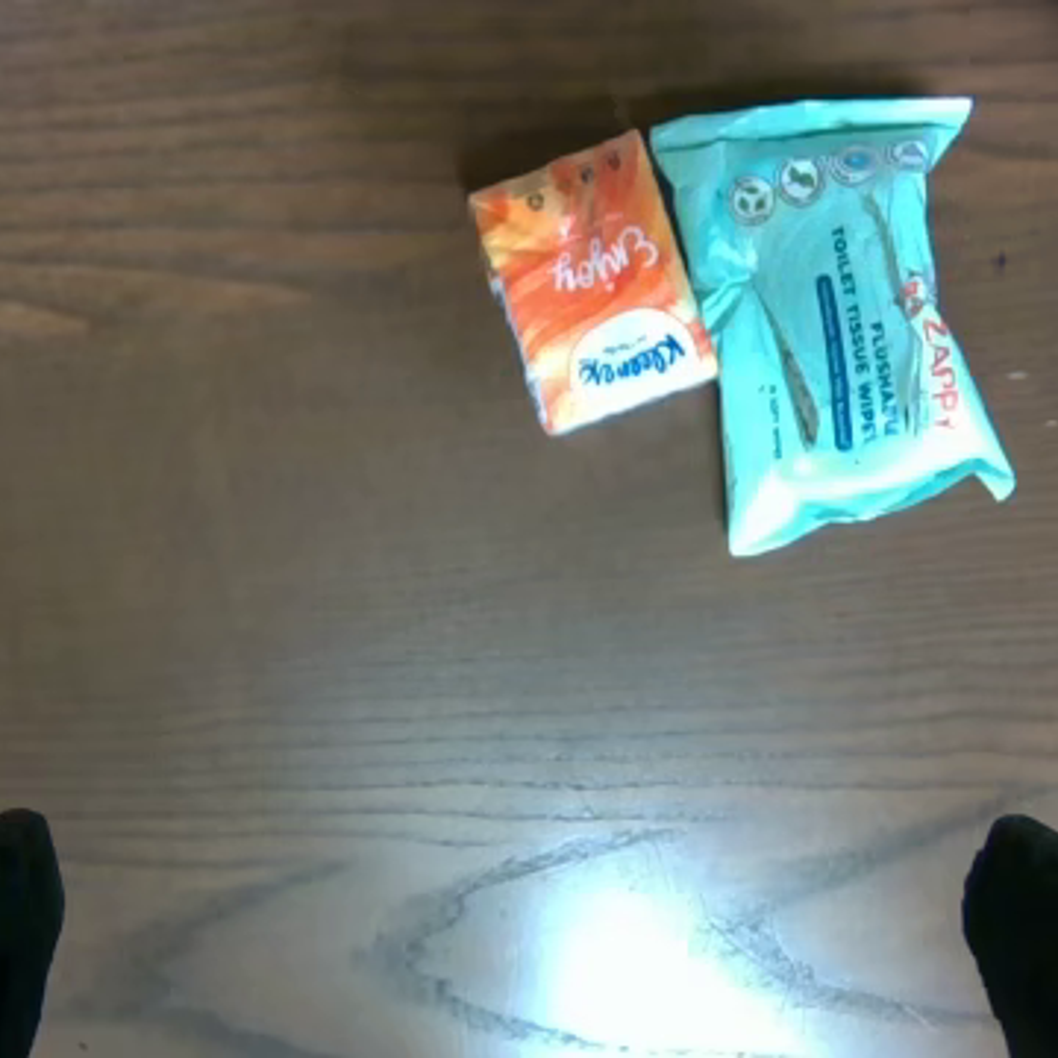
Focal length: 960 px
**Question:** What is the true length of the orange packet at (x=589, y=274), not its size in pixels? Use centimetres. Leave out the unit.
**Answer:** 7.4

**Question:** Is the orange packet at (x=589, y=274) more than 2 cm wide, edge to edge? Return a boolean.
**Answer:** true

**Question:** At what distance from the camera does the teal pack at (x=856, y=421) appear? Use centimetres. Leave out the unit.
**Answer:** 25.8

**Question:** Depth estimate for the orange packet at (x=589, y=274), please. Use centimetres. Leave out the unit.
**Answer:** 27.1

